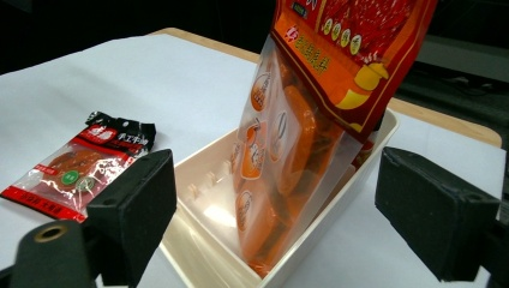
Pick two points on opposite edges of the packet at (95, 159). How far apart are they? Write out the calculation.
True size ≈ 15.1 cm
Endpoints: (38, 210), (138, 122)
Size in pixels = √((138 - 38)² + (210 - 122)²) = 133 px
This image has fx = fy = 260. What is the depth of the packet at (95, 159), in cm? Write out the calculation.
Depth = focal length × true size / size in pixels = 260 × 15.1 / 133 = 29.5 cm
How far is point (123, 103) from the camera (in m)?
0.431
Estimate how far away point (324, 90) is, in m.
0.137
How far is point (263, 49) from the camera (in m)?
0.257
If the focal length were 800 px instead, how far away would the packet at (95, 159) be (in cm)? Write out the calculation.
Depth = focal length × true size / size in pixels = 800 × 15.1 / 133 = 90.8 cm
